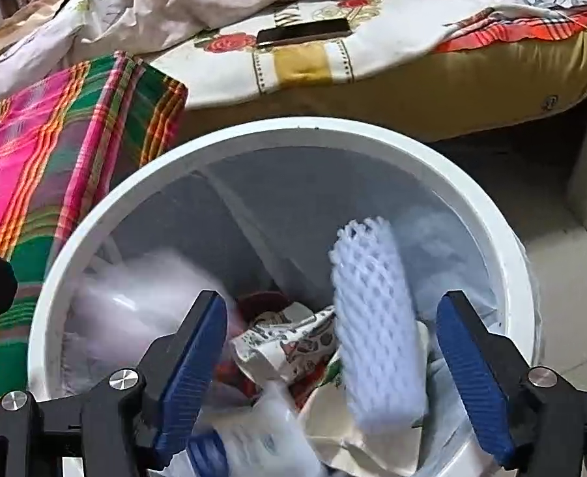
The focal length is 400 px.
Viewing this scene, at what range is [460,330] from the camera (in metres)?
0.096

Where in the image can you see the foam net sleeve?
(380,334)

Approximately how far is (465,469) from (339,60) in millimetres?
545

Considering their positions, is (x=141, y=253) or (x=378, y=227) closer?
(x=378, y=227)

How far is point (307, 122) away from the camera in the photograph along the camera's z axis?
237 mm

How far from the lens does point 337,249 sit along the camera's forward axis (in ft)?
0.730

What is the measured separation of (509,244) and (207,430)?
6.62 inches

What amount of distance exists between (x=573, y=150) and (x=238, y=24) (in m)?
0.735

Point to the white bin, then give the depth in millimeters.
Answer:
(77, 236), 212 millimeters

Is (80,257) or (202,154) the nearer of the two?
(80,257)

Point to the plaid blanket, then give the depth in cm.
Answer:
(31, 152), 30.8 cm

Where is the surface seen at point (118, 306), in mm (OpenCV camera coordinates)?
(-103, 42, 221)

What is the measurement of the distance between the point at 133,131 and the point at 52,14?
115.7 cm

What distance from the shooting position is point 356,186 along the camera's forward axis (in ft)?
0.788

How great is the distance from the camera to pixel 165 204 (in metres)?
0.248

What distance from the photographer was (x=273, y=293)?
1.059ft

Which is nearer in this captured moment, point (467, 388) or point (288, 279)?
point (467, 388)

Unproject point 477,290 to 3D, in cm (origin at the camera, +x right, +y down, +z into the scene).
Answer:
(8.4, 2.5, 17.1)

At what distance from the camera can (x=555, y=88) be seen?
1.770 ft

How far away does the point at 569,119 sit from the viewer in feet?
2.045
